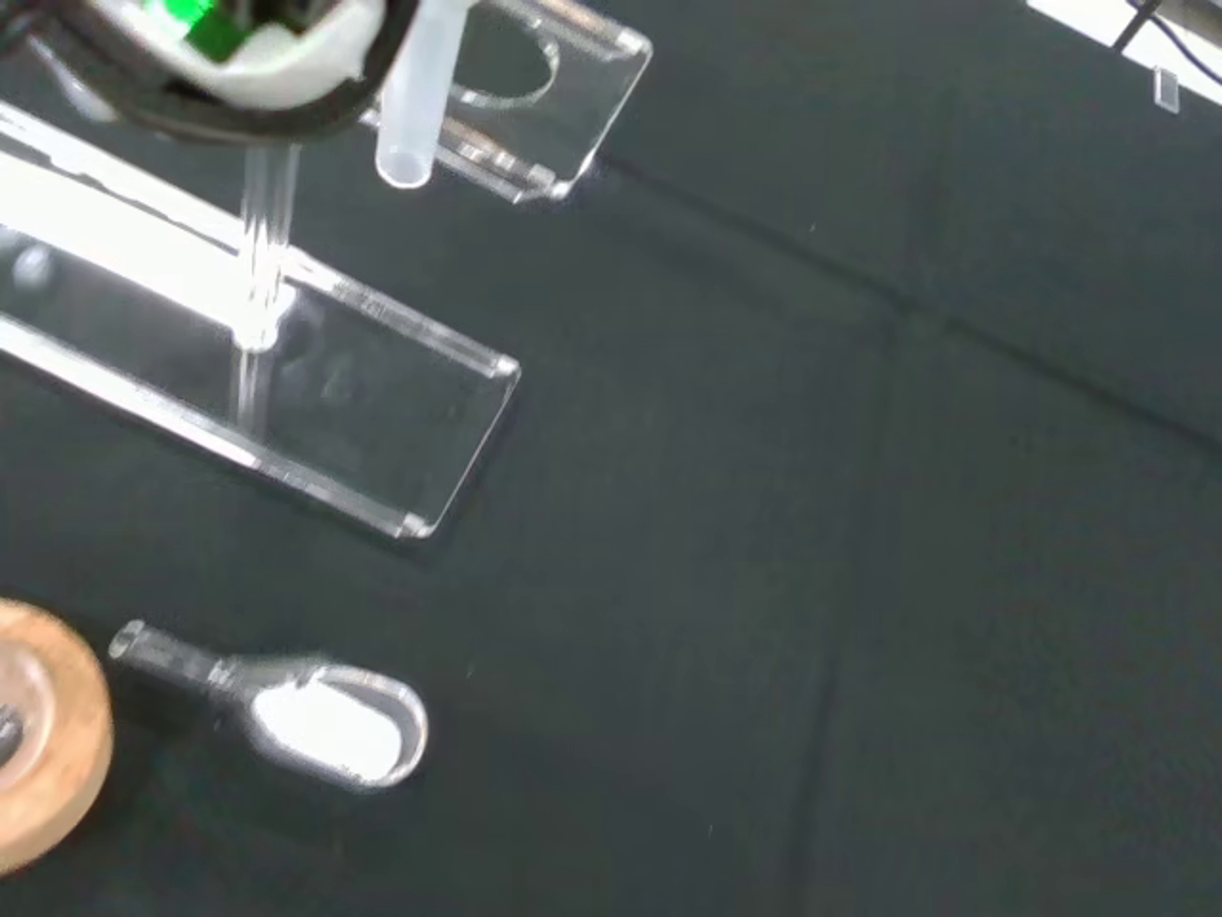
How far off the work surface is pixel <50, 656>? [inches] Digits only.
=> 1.3
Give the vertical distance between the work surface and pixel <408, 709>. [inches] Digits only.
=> 0.7
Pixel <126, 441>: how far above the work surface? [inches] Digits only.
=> 0.0
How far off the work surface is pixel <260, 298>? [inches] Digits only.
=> 1.2
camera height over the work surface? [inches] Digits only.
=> 15.8
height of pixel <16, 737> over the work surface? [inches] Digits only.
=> 1.3
